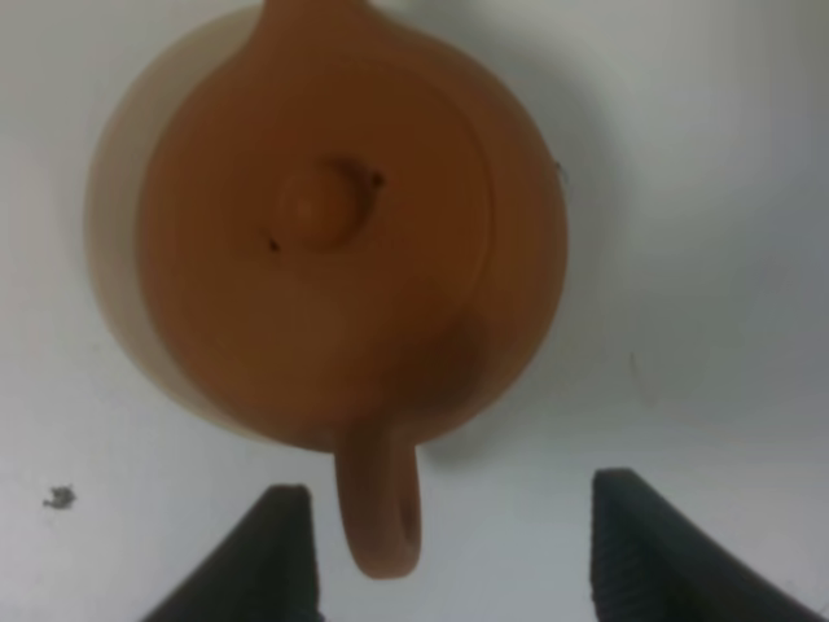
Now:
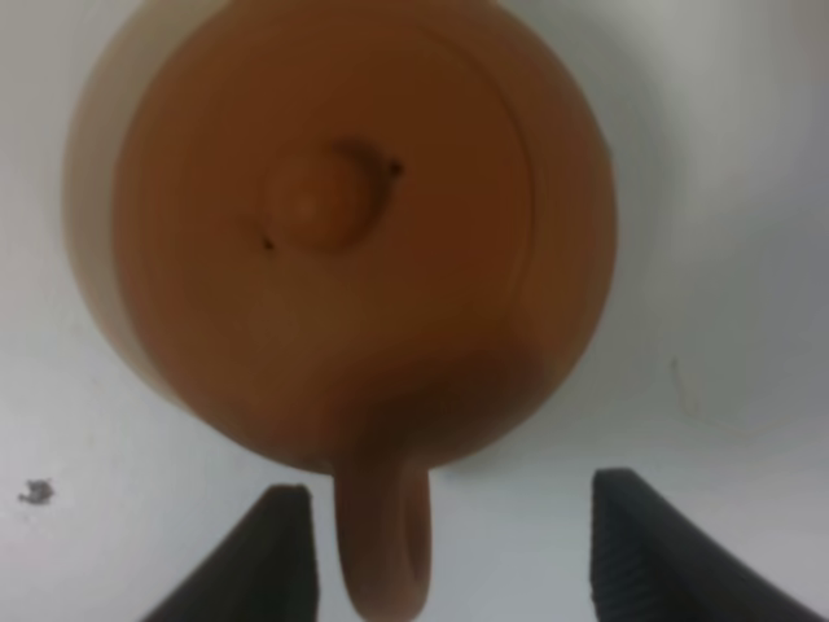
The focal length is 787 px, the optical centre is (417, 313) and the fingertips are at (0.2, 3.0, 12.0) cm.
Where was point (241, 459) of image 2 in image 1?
[245, 455]
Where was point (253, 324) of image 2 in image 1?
[261, 312]
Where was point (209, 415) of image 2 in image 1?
[220, 400]
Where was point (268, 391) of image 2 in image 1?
[275, 369]
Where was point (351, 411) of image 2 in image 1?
[348, 383]
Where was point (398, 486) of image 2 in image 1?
[389, 451]
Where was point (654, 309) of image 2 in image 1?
[610, 308]
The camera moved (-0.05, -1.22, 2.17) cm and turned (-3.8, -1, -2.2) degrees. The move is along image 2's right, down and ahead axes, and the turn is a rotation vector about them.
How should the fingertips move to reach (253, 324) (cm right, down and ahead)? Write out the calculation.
In image 1: (261, 312)
Lens distortion: small
With the camera's turn undone = (261, 312) rotated by (3.8, 1, 2.2) degrees = (276, 254)
Disparity in y = 254 − 324 = -70 px
Pixels from centre = 254 − 313 = -59 px
Depth = (focal length × move down − pixels from centre × move ahead) ÷ disparity = (787 × (-1.22) − (-59) × 2.17) ÷ (-70) = (-960.14 − (-128.03)) ÷ (-70) = -832.11 ÷ (-70) = 11.9 cm
Right of the camera = (x − centre x) × depth ÷ focal length = (253 − 417) × 11.9 ÷ 787 = -2.5 cm
Down from the camera = (y − centre y) × depth ÷ focal length = (324 − 313) × 11.9 ÷ 787 = 0.2 cm
Offset = (right, down, depth) − fingertips = (-2.5, 0.2, 11.9) − (0.2, 3.0, 12.0) = (-2.7, -2.8, -0.1) cm
If I closed now, would that point be between the fingertips? no
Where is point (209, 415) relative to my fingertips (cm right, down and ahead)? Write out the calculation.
In image 1: (220, 400)
Lens distortion: small
With the camera's turn undone = (220, 400) rotated by (3.8, 1, 2.2) degrees = (233, 340)
Disparity in y = 340 − 415 = -75 px
Pixels from centre = 340 − 313 = 27 px
Depth = (focal length × move down − pixels from centre × move ahead) ÷ disparity = (787 × (-1.22) − 27 × 2.17) ÷ (-75) = (-960.14 − 58.59) ÷ (-75) = -1018.73 ÷ (-75) = 13.6 cm
Right of the camera = (x − centre x) × depth ÷ focal length = (209 − 417) × 13.6 ÷ 787 = -3.6 cm
Down from the camera = (y − centre y) × depth ÷ focal length = (415 − 313) × 13.6 ÷ 787 = 1.8 cm
Offset = (right, down, depth) − fingertips = (-3.6, 1.8, 13.6) − (0.2, 3.0, 12.0) = (-3.8, -1.2, 1.6) cm
If I closed now, would that point be between the fingertips? no
